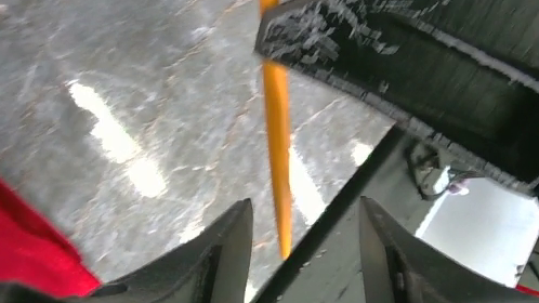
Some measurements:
[INFO] side shift to align with the red cloth at [5, 239]: Left 10.6 cm
